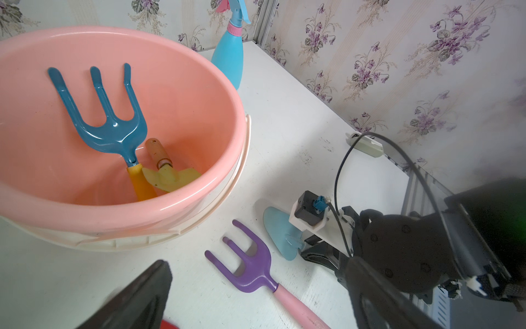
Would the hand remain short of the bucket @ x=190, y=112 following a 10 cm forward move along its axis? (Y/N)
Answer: Y
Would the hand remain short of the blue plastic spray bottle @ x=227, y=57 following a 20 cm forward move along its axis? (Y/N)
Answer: Y
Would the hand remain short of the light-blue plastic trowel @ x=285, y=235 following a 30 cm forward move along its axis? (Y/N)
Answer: N
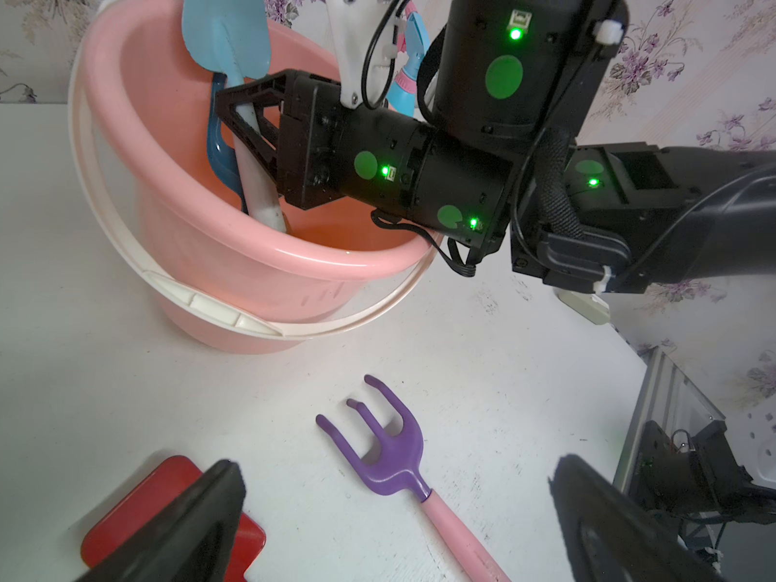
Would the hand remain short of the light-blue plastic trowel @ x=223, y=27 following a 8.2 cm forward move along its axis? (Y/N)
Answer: Y
